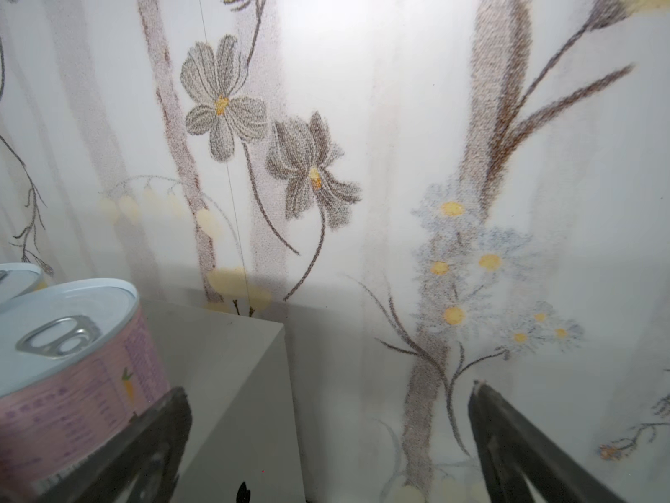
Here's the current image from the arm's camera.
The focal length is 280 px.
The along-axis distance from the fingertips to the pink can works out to 9 mm.
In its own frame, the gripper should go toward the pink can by 102 mm to the left and 1 mm up.
